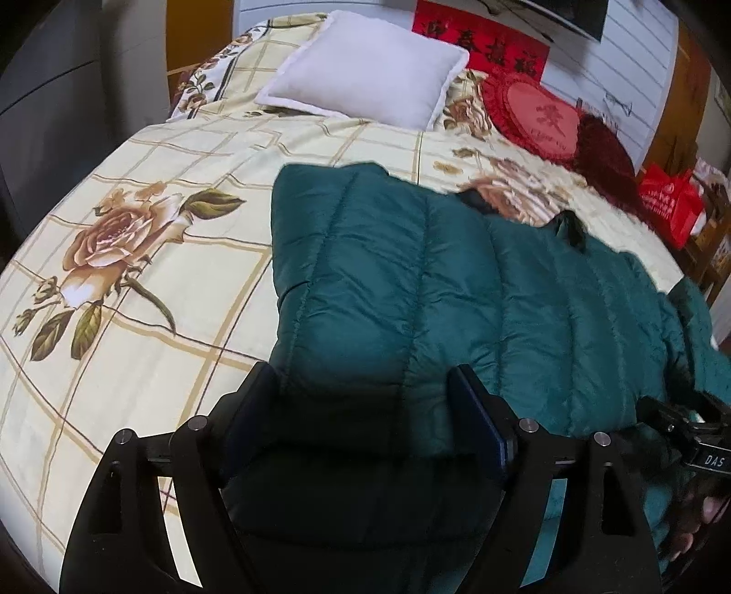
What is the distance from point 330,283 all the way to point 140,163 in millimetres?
430

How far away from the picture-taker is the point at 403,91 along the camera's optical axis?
1.573 ft

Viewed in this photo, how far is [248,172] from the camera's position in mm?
294

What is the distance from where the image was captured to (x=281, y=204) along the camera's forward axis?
0.159 m

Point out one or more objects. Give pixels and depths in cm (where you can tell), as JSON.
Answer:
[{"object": "red heart cushion", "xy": [539, 114], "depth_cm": 64.1}, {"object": "white pillow", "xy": [365, 68], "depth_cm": 45.8}, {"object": "cream flowered cover", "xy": [136, 273], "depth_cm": 18.4}, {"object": "dark red cushion", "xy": [602, 151]}, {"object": "red bag", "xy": [672, 205]}]

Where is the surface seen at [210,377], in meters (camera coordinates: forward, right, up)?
(0.146, -0.090, -0.046)

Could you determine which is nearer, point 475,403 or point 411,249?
point 475,403

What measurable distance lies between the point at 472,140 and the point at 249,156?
0.578 m

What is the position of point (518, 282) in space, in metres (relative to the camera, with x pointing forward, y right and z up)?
(0.137, 0.086, 0.010)

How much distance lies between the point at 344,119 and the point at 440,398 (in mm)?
519

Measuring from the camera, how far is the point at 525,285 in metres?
0.137

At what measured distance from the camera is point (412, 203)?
0.517 ft

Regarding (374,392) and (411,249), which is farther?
(411,249)

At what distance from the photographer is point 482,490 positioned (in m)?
0.094

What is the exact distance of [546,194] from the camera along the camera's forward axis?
1.288ft

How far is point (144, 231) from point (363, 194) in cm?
23.4

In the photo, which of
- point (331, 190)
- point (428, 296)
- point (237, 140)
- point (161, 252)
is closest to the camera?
point (428, 296)

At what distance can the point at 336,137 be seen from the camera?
397 mm
